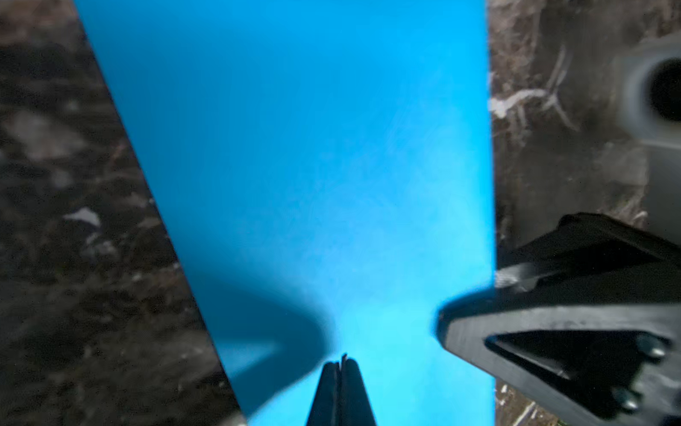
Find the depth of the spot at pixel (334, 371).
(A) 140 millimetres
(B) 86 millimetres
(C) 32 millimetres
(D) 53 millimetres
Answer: (B) 86 millimetres
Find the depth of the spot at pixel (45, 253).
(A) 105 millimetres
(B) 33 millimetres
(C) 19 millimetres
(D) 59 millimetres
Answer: (D) 59 millimetres
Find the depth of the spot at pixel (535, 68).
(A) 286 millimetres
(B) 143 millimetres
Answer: (B) 143 millimetres
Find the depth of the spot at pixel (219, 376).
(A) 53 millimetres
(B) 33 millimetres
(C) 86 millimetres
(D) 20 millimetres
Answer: (C) 86 millimetres
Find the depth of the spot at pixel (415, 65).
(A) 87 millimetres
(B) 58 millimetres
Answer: (A) 87 millimetres
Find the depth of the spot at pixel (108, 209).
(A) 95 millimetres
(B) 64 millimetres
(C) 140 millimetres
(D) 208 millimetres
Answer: (B) 64 millimetres
